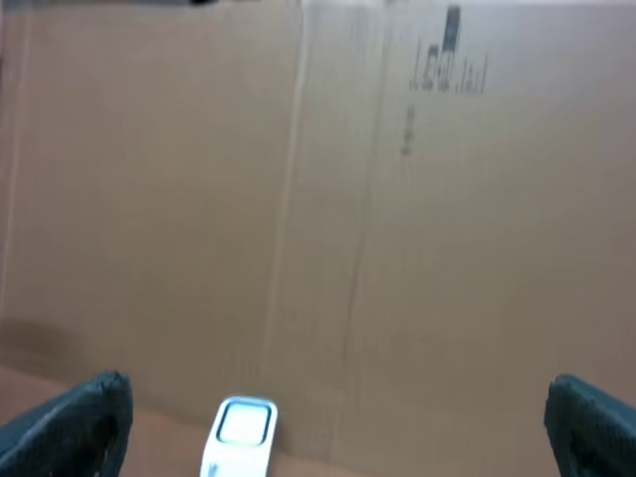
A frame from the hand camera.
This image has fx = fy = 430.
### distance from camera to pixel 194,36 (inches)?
About 31.3in

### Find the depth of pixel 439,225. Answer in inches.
About 25.4in

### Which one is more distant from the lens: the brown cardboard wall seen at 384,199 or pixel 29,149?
Pixel 29,149

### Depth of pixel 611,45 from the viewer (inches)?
About 22.1in

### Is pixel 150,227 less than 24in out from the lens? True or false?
False

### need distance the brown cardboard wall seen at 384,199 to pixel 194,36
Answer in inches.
About 18.4in

